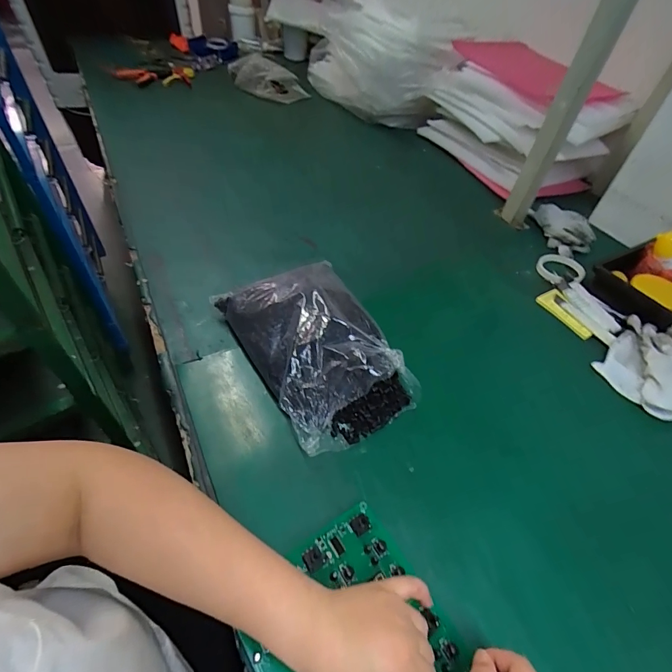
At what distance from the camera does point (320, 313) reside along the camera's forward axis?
0.508m

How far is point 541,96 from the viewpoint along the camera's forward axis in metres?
1.095

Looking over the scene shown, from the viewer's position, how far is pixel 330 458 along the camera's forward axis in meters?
0.457

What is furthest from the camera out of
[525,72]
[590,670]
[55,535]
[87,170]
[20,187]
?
[87,170]

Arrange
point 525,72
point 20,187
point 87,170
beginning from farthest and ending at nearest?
point 87,170 → point 525,72 → point 20,187

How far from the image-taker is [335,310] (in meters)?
0.524

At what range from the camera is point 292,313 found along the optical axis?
0.528m

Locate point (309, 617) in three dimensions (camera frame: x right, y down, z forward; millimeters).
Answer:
(-21, 216, 283)

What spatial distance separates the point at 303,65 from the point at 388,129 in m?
0.913

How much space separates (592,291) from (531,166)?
0.998 feet

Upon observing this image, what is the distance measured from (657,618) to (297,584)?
0.377 m

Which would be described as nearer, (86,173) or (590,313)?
(590,313)

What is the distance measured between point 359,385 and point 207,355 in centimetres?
24.4

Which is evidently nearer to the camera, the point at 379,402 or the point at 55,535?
the point at 55,535

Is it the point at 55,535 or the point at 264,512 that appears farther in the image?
the point at 264,512

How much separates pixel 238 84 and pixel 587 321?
1342 millimetres

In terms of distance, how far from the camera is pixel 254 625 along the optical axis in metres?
0.279

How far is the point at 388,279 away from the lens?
75.9cm

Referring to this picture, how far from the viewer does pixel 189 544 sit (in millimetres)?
287

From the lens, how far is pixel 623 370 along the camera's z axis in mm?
583

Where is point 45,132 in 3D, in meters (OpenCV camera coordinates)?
(-0.990, -0.693, 1.284)

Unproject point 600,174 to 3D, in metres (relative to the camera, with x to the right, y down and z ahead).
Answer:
(0.766, -0.466, 1.071)

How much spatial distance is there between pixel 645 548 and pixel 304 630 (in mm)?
394
